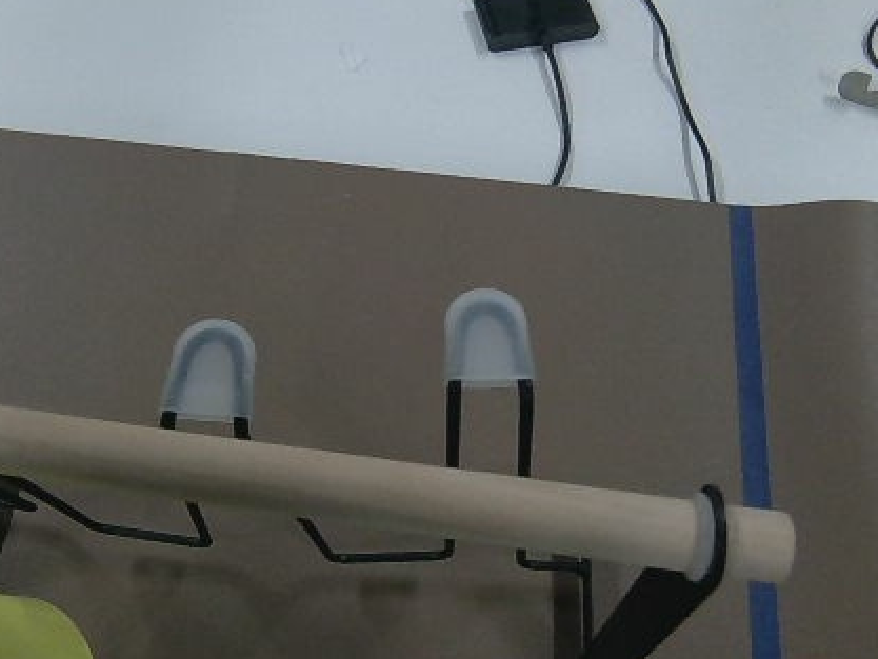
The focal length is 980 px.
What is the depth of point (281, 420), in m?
0.395
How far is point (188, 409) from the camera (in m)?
0.219
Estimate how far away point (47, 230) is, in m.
0.441
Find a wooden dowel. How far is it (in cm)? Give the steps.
Position in the image: (634, 529)
Endpoints: (199, 499), (208, 437)
Size in pixels = √((208 − 199)² + (499 − 437)²) = 63 px
Actual size ≈ 1.2 cm
Distance from the camera = focal length × actual size ÷ size in pixels = 980 × 1.2 ÷ 63 = 18.7 cm
